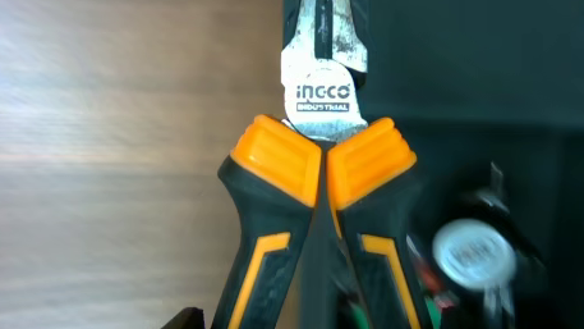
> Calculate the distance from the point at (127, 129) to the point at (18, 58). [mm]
70 millimeters.
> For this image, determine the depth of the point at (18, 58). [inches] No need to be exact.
10 inches.
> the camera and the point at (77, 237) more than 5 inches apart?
Yes.
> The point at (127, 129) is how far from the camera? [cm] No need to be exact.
26 centimeters.
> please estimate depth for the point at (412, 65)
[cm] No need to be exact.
21 centimeters.
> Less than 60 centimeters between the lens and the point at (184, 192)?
Yes.
